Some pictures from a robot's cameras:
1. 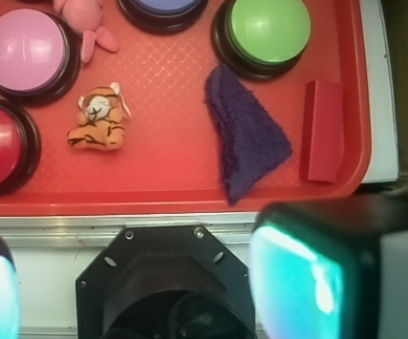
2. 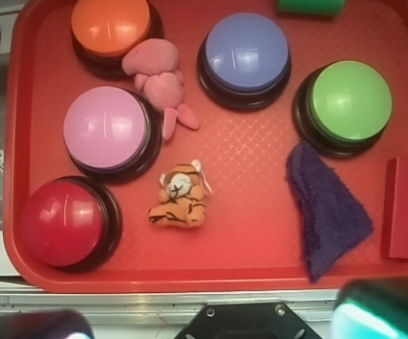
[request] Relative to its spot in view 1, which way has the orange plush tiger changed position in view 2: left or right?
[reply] right
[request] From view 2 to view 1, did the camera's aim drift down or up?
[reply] down
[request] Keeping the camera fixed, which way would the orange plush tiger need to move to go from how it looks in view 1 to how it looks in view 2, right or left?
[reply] right
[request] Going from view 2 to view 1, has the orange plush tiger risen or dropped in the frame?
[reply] risen
